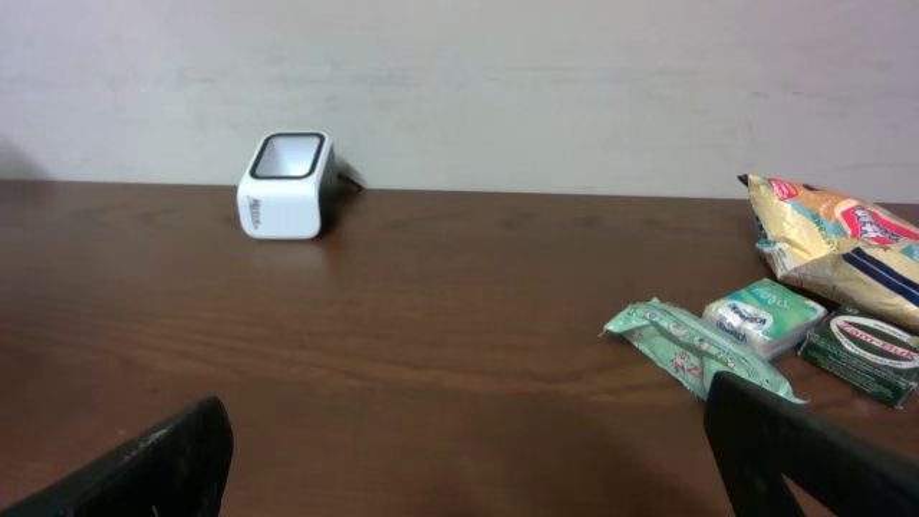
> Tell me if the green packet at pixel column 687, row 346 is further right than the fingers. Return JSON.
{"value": true}
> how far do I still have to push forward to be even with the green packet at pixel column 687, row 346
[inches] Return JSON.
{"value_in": 7.1}
